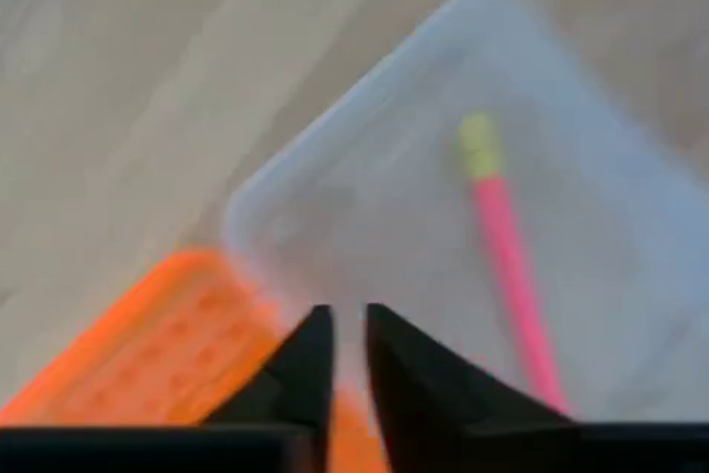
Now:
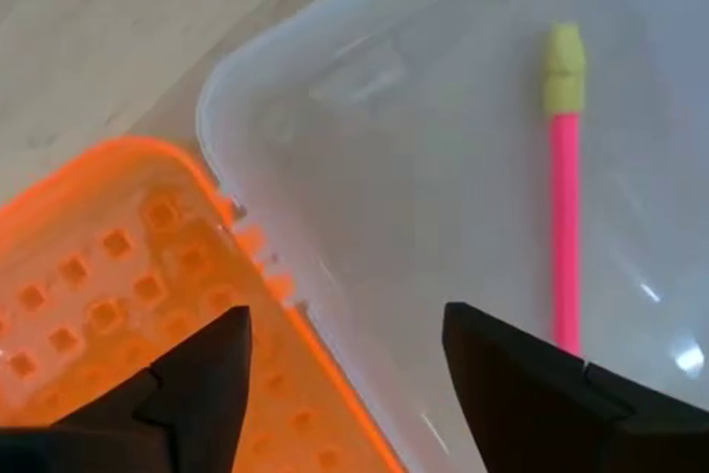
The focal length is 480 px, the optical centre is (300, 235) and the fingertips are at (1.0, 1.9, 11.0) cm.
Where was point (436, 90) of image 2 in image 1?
[389, 181]
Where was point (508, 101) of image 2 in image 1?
[441, 178]
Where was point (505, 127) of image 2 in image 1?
[444, 198]
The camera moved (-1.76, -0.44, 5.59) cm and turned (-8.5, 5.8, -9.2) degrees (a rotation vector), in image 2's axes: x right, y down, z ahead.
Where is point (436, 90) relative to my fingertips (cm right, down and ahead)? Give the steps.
Match in image 1: (389, 181)
Lens distortion: small
Corrected for the turn = (389, 181) rotated by (8.5, -5.8, 9.2) degrees = (355, 120)
Disparity in x = 355 - 436 = -81 px
Pixels from centre = 355 - 300 = 55 px
Depth = (focal length * move right - pixels from centre * move ahead) / disparity = (480 * (-1.76) - 55 * 5.59) / (-81) = (-844.8 - 307.45) / (-81) = -1152.25 / (-81) = 14.2 cm
Right of the camera = (x - centre x) * depth / focal length = (436 - 300) * 14.2 / 480 = 4.0 cm
Down from the camera = (y - centre y) * depth / focal length = (90 - 235) * 14.2 / 480 = -4.3 cm
Offset = (right, down, depth) - fingertips = (4.0, -4.3, 14.2) - (1.0, 1.9, 11.0) = (3.0, -6.2, 3.2) cm
Is that point where the fingertips would close? no
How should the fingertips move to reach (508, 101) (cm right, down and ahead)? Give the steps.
Match in image 1: (441, 178)
Lens distortion: small
Corrected for the turn = (441, 178) rotated by (8.5, -5.8, 9.2) degrees = (405, 126)
Disparity in x = 405 - 508 = -103 px
Pixels from centre = 405 - 300 = 105 px
Depth = (focal length * move right - pixels from centre * move ahead) / disparity = (480 * (-1.76) - 105 * 5.59) / (-103) = (-844.8 - 586.95) / (-103) = -1431.75 / (-103) = 13.9 cm
Right of the camera = (x - centre x) * depth / focal length = (508 - 300) * 13.9 / 480 = 6.0 cm
Down from the camera = (y - centre y) * depth / focal length = (101 - 235) * 13.9 / 480 = -3.9 cm
Offset = (right, down, depth) - fingertips = (6.0, -3.9, 13.9) - (1.0, 1.9, 11.0) = (5.0, -5.8, 2.9) cm
Is that point where the fingertips would close? no
